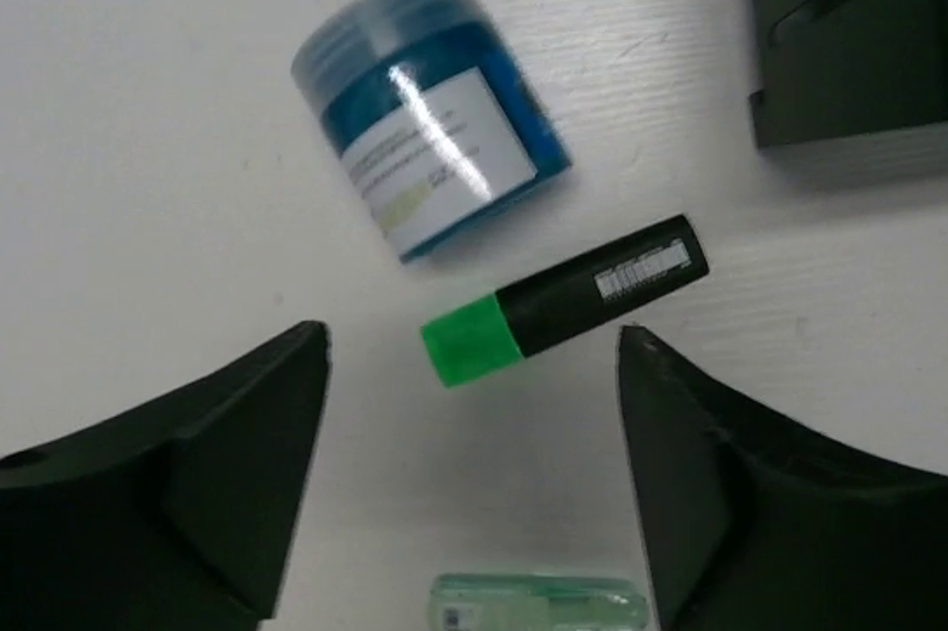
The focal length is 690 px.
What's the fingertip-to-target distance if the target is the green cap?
99 millimeters away.
